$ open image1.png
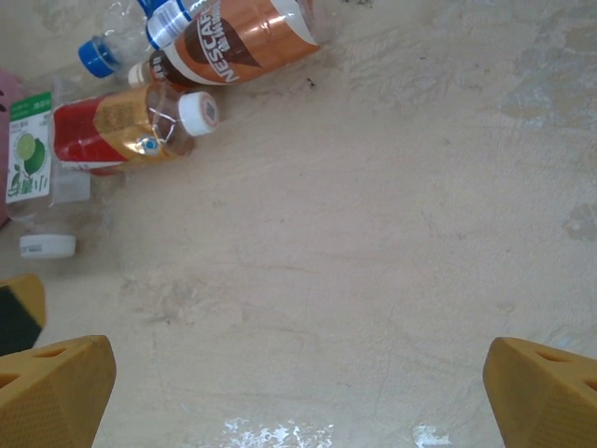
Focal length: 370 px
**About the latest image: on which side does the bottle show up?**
left

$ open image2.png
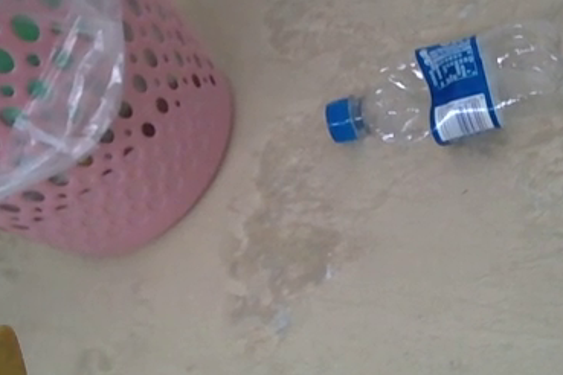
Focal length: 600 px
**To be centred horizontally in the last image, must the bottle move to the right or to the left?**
left

